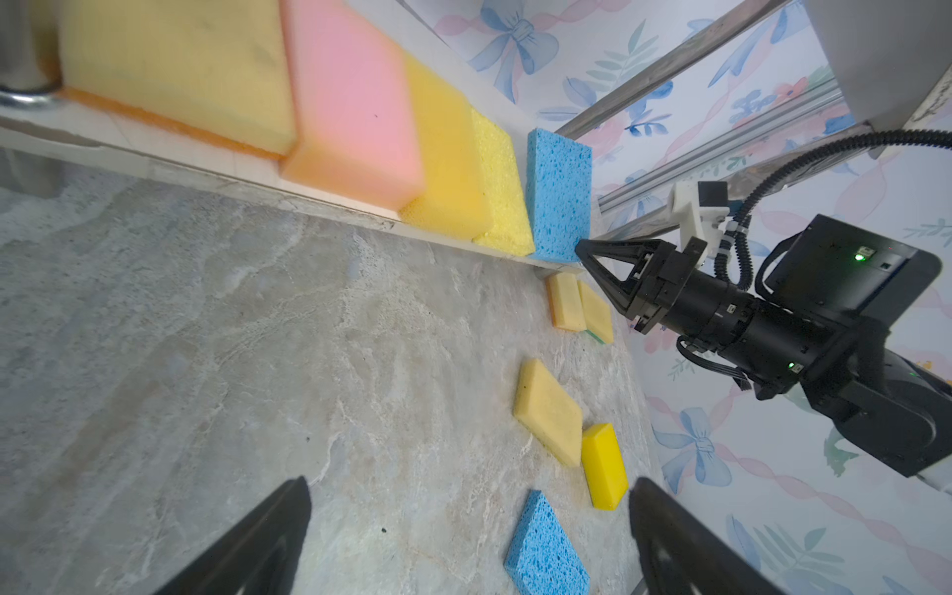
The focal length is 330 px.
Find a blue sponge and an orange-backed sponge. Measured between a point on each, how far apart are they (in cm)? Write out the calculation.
Blue sponge: pixel (543, 565), depth ≈ 31.1 cm
Orange-backed sponge: pixel (451, 209), depth ≈ 22.0 cm
Difference in the image plane ≈ 29.7 cm
Depth difference = 31.1 − 22.0 = 9.1 cm
Total distance = √(difference in the image plane² + depth difference²) = √(29.7² + 9.1²) = 31.1 cm
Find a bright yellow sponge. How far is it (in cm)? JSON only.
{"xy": [606, 478], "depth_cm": 42.1}
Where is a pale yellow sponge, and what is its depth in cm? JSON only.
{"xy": [547, 410], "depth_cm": 37.0}
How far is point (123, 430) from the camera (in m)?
0.148
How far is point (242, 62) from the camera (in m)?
0.140
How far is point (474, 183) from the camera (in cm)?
24.7
